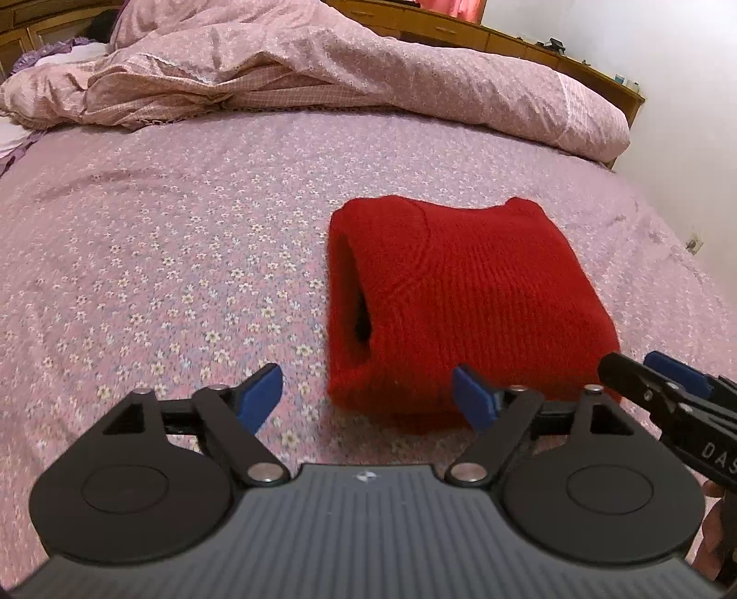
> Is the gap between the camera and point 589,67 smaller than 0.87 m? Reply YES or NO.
NO
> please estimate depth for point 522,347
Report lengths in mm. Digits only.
179
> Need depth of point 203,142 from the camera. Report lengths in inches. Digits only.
18
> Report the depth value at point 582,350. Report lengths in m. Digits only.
0.18
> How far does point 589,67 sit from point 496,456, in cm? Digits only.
240
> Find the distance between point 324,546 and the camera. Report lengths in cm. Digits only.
4
